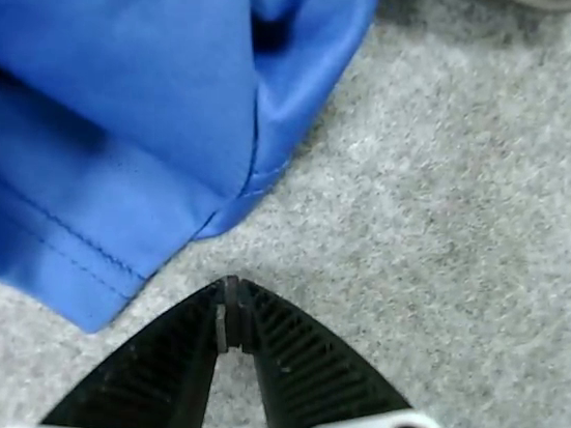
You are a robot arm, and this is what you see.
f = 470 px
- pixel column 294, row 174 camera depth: 12 cm.
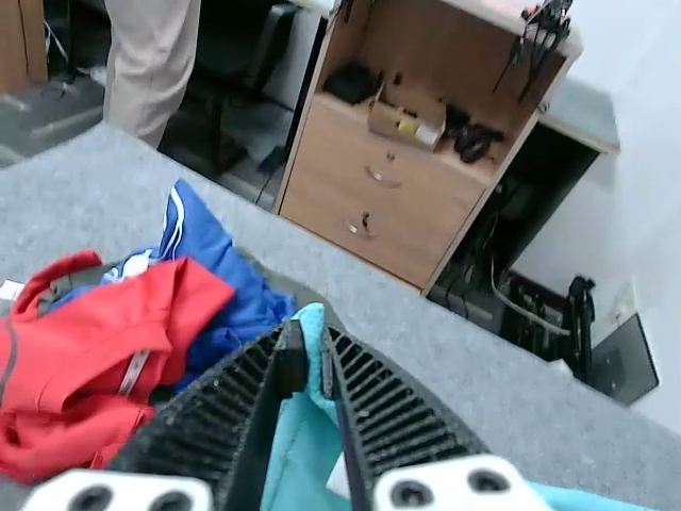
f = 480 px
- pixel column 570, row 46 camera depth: 80 cm.
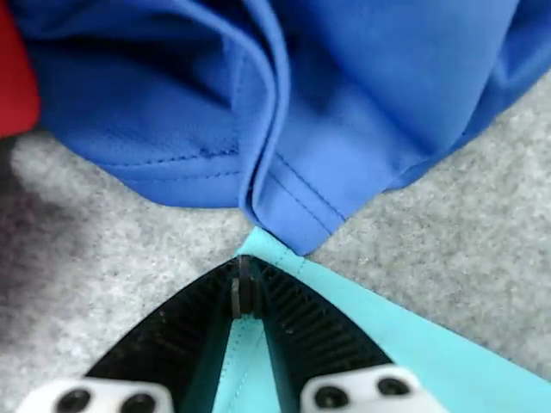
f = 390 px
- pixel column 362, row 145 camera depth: 11 cm.
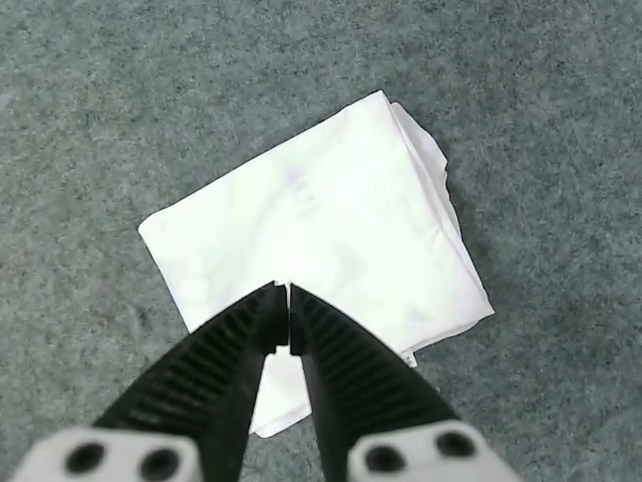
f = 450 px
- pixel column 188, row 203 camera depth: 26 cm.
